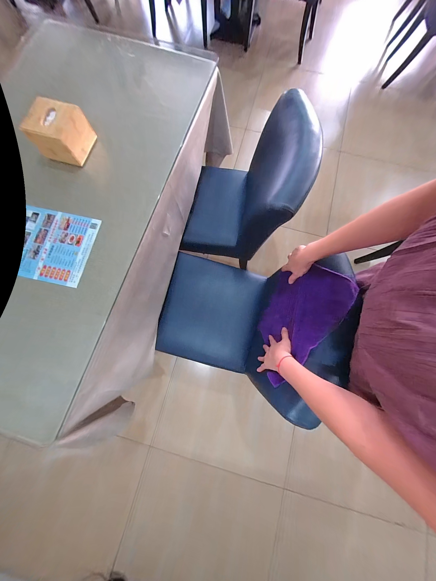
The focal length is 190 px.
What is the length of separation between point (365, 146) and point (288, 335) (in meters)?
1.816

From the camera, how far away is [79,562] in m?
0.998

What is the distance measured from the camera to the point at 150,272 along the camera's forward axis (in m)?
0.661

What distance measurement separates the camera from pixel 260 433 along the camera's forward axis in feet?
3.702

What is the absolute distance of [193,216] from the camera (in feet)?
3.017

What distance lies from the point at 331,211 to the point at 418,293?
6.014 ft

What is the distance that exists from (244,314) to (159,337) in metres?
0.389

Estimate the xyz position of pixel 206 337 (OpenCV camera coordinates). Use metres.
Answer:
(-0.052, 0.212, 0.841)

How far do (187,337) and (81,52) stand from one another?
1.175m

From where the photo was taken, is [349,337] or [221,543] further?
[221,543]

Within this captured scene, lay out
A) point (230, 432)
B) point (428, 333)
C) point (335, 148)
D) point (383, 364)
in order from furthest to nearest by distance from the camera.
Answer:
point (335, 148)
point (230, 432)
point (383, 364)
point (428, 333)

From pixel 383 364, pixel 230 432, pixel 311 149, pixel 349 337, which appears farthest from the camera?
pixel 230 432

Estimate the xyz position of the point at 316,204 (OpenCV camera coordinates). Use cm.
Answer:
(87.1, -76.1, 166.5)

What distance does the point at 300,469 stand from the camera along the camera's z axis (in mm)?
1080

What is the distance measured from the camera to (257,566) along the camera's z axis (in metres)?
1.096

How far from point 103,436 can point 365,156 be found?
91.25 inches

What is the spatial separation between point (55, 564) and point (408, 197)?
6.738 ft

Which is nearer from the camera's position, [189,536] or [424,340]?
[424,340]

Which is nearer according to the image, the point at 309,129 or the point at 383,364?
the point at 383,364

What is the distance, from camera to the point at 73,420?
0.463 m

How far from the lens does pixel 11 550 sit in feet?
3.113

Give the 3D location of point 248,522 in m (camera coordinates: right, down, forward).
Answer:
(0.211, 1.575, 1.280)

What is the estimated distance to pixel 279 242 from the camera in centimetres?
127.9
